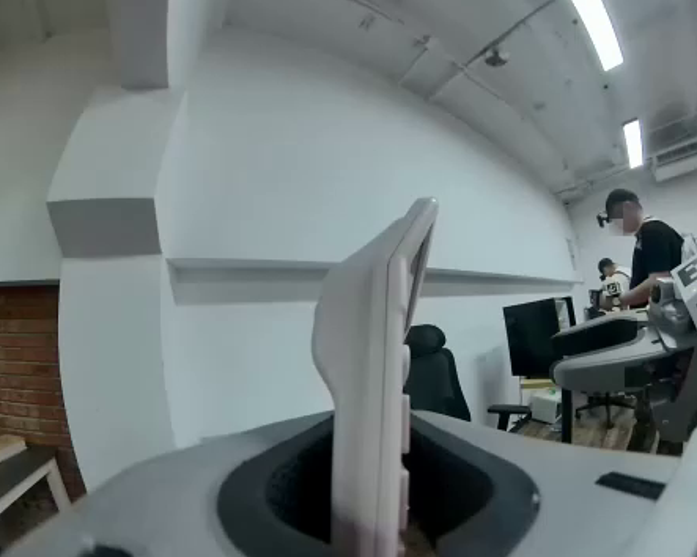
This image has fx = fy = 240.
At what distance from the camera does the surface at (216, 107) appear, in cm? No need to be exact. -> 98 cm
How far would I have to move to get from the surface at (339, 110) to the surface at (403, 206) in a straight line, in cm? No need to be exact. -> 75 cm
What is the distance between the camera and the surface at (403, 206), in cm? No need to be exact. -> 137 cm
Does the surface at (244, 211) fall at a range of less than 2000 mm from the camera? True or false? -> true
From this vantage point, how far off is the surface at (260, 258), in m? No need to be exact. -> 0.92 m
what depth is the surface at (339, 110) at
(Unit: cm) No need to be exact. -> 135 cm
